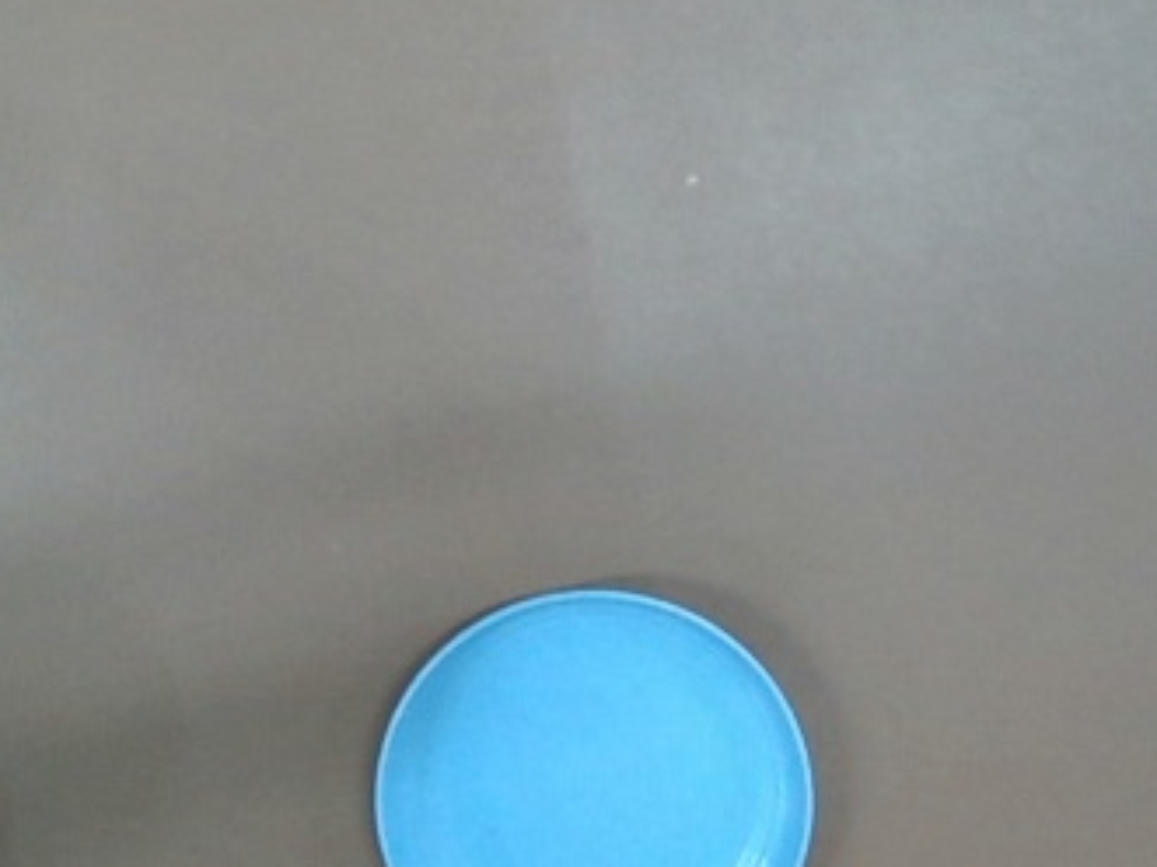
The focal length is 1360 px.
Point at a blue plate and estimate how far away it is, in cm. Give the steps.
Location: (595, 767)
Edge pixels: (379, 800), (812, 800)
Size in pixels = 812 - 379 = 433 px
Actual size ~ 19.7 cm
Depth = focal length * actual size / size in pixels = 1360 * 19.7 / 433 = 61.9 cm
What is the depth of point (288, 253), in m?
0.605
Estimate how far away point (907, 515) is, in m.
0.616
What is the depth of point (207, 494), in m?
0.617
